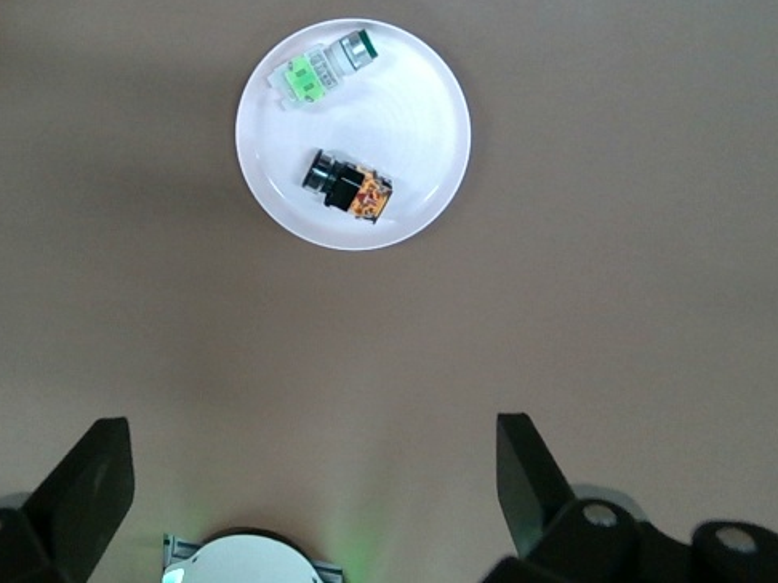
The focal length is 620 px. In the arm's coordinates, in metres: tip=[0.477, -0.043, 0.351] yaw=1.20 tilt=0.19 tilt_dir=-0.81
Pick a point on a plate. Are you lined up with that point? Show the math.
Plate: pixel (394, 117)
Going straight down, the gripper lands at: (371, 151)
Error right in the picture ≈ 0.018 m
Error up in the picture ≈ 0.027 m
Picture right, in the arm's axes = (cos(yaw), sin(yaw)) = (cos(1.20), sin(1.20)) = (0.362, 0.932)
Picture up, in the arm's axes = (-sin(yaw), cos(yaw)) = (-0.932, 0.362)
Move = error right × picture right + error up × picture up = 0.018 × (0.362, 0.932) + 0.027 × (-0.932, 0.362) = (-0.019, 0.027) m
Goal = tip + move = (0.477, -0.043) + (-0.019, 0.027) = (0.458, -0.016) m
Length of the move = √((-0.019)² + 0.027²) = 0.033 m
Lined up (within 0.02 m)? 0.033 ≥ 0.02, so no
